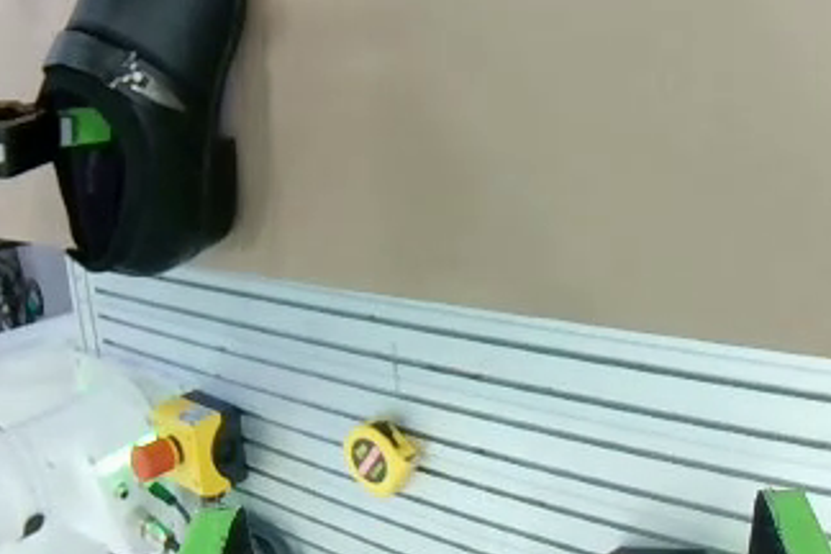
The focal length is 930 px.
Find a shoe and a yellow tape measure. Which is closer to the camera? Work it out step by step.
Shoe: pixel (142, 55), depth ≈ 48.7 cm
Yellow tape measure: pixel (380, 455), depth ≈ 72.7 cm
Depths: 48.7 < 72.7
Closer: shoe
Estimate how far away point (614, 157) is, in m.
0.405
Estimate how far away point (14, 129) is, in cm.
45.4
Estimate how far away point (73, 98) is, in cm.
49.2
